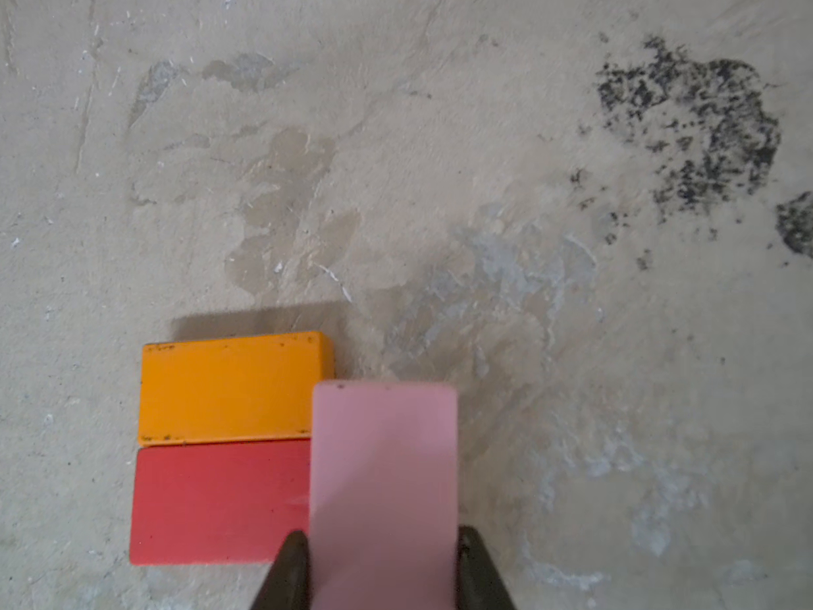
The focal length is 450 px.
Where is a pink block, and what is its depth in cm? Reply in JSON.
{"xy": [385, 427], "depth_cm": 8.4}
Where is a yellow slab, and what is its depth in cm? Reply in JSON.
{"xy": [223, 388], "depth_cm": 13.1}
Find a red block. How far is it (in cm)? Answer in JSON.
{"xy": [218, 496], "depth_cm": 12.5}
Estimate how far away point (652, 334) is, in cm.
12.9
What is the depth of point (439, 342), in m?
0.138
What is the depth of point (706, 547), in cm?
11.7
